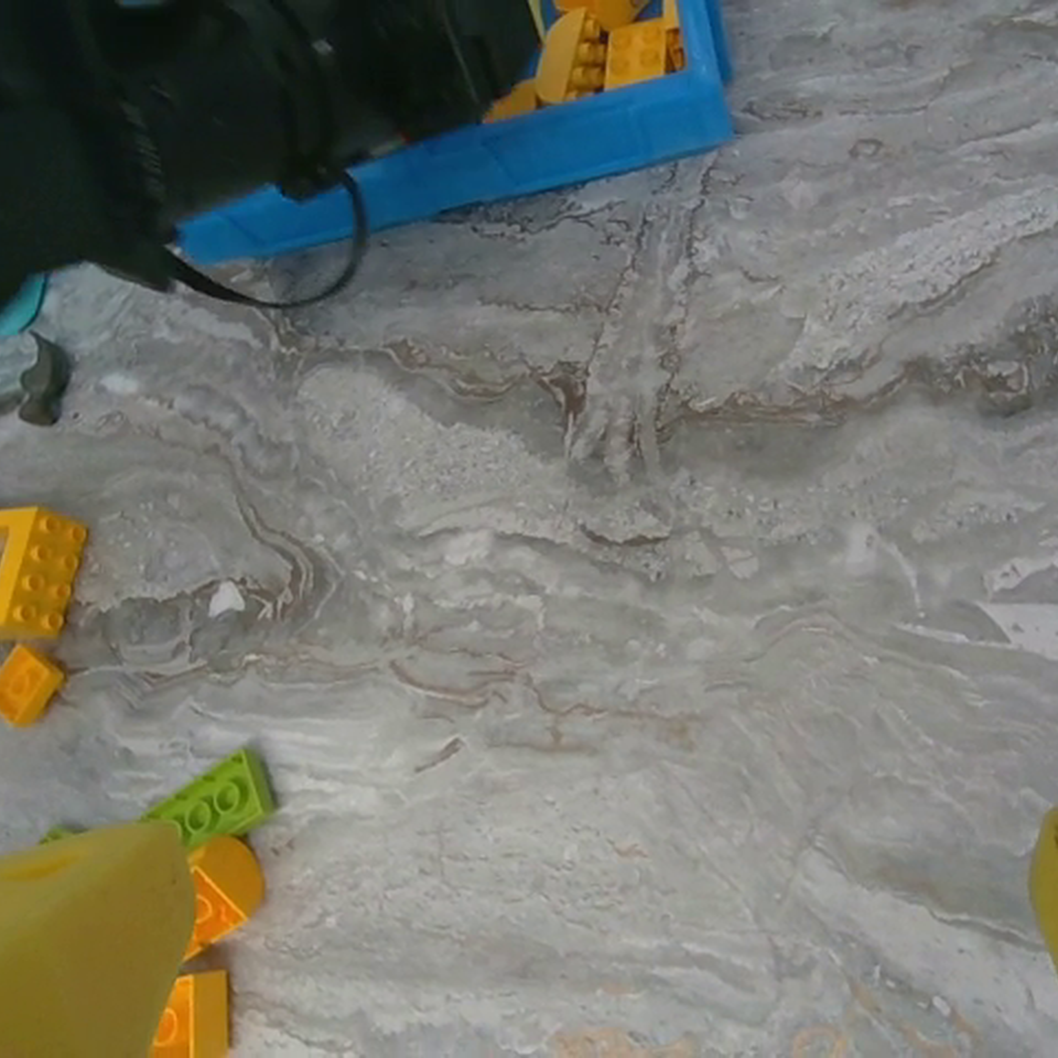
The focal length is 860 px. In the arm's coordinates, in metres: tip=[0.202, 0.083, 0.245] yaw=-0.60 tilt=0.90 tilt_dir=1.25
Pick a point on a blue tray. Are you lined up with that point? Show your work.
Blue tray: at (651, 122)
Going straight down, the gripper lands at: (839, 882)
Offset right in the picture: about -0.037 m
Offset up in the picture: about 0.319 m
Picture right, in the arm's axes = (cos(yaw), sin(yaw)) = (cos(-0.60), sin(-0.60)) = (0.825, -0.565)
Picture up, in the arm's axes = (-sin(yaw), cos(yaw)) = (0.565, 0.825)
Move = offset right * picture right + offset up * picture up = -0.037 * (0.825, -0.565) + 0.319 * (0.565, 0.825) = (0.150, 0.284) m
Target = tip + move = (0.202, 0.083) + (0.150, 0.284) = (0.352, 0.367) m
Length of the move = sqrt(0.150^2 + 0.284^2) = 0.321 m
Lined up (within 0.02 m)? 0.321 >= 0.02, so no
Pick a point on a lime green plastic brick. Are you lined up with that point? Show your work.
Lime green plastic brick: at (225, 803)
Going straight down, the gripper lands at: (839, 882)
Offset right in the picture: about -0.256 m
Offset up in the picture: about 0.038 m
Picture right, in the arm's axes = (cos(yaw), sin(yaw)) = (cos(-0.60), sin(-0.60)) = (0.825, -0.565)
Picture up, in the arm's axes = (-sin(yaw), cos(yaw)) = (0.565, 0.825)
Move = offset right * picture right + offset up * picture up = -0.256 * (0.825, -0.565) + 0.038 * (0.565, 0.825) = (-0.190, 0.176) m
Target = tip + move = (0.202, 0.083) + (-0.190, 0.176) = (0.012, 0.259) m
Length of the move = sqrt((-0.190)^2 + 0.176^2) = 0.259 m
Lined up (within 0.02 m)? 0.259 >= 0.02, so no
